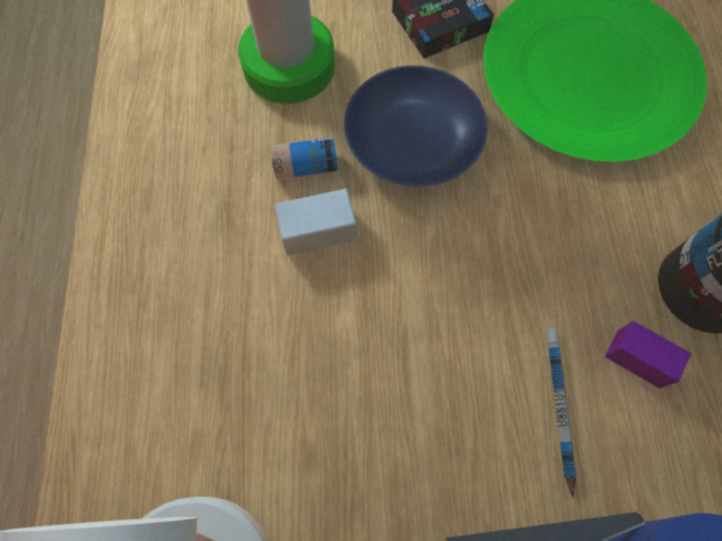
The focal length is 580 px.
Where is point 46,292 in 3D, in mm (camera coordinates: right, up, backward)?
(-817, -57, -1506)

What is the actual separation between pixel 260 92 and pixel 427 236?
0.756 ft

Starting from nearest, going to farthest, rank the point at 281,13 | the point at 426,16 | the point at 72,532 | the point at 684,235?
the point at 72,532, the point at 281,13, the point at 684,235, the point at 426,16

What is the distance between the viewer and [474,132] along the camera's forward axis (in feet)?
1.890

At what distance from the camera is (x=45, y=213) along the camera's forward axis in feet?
5.207

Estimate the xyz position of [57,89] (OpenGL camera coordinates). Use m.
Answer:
(-0.907, 0.540, -1.732)

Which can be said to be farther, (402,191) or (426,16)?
(426,16)

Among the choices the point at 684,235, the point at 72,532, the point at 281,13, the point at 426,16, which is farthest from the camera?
the point at 426,16

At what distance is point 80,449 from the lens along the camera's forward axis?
0.486 m

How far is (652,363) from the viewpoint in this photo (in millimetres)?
477

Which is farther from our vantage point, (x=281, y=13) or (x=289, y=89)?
(x=289, y=89)

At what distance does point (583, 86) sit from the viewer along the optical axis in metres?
0.612

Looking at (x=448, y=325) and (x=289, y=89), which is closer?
(x=448, y=325)

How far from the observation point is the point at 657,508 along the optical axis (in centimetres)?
47.0

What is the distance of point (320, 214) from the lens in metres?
0.522

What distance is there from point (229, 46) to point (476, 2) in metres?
0.272

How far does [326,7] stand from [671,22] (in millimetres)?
377

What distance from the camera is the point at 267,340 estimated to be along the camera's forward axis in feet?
1.704

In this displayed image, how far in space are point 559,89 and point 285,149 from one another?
0.970 ft

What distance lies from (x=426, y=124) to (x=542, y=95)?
0.129m

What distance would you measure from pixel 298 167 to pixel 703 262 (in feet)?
1.176

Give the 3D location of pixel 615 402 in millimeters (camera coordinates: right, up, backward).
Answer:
(219, -114, -500)

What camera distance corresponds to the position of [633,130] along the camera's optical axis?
0.586m
